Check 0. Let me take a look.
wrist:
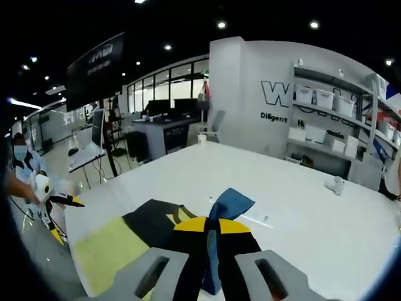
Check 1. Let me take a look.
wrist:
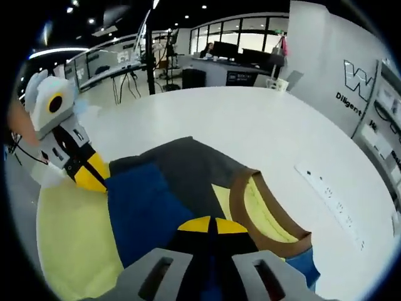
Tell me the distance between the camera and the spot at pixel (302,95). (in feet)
5.4 feet
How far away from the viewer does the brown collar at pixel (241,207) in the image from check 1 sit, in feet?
0.5 feet
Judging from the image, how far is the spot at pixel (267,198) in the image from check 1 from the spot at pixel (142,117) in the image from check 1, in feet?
1.0 feet
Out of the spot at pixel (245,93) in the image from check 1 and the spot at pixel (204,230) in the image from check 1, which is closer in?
the spot at pixel (204,230) in the image from check 1
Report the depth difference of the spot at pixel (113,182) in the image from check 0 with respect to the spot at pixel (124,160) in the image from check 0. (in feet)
-6.5 feet
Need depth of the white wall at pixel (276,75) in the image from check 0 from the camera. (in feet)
6.2 feet
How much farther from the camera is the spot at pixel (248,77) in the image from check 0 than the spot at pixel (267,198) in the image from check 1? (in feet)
6.8 feet
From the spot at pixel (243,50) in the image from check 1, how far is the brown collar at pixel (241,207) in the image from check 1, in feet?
13.3 feet
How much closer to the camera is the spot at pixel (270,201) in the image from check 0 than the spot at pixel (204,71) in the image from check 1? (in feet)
5.1 feet
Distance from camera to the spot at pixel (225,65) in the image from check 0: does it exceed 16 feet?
no
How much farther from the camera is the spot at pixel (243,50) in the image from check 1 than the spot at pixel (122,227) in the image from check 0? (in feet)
7.8 feet
